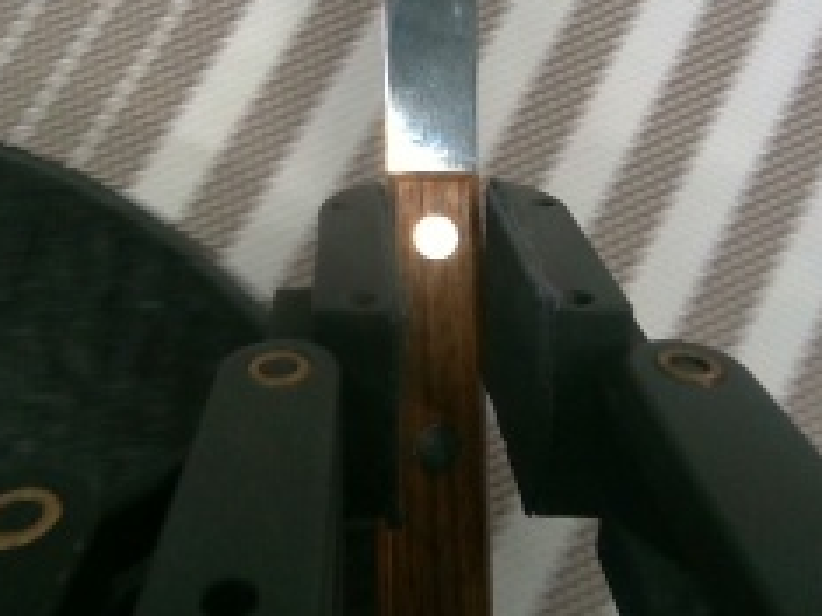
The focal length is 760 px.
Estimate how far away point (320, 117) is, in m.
0.147
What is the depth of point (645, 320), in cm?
13.9
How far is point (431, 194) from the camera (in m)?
0.093
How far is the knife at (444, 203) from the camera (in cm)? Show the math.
True size ≈ 1.0 cm
Edge pixels: (393, 203), (477, 203)
Apparent size = 477 - 393 = 84 px
Distance = focal length · true size / apparent size = 760 · 1.0 / 84 = 9.0 cm
